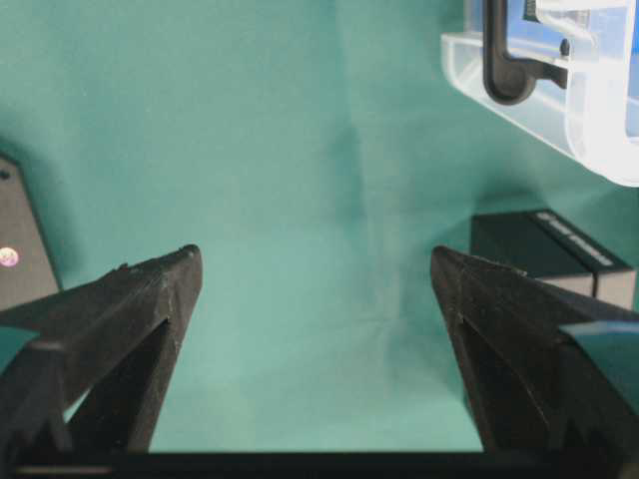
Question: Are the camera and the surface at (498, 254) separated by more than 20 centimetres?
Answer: yes

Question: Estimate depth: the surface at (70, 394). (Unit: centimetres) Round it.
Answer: 10 centimetres

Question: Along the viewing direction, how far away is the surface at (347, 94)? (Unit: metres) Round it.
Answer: 0.35 metres

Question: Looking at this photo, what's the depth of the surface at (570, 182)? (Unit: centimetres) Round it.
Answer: 39 centimetres

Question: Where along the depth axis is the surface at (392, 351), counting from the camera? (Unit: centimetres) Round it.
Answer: 42 centimetres

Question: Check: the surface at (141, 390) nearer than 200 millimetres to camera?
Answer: yes

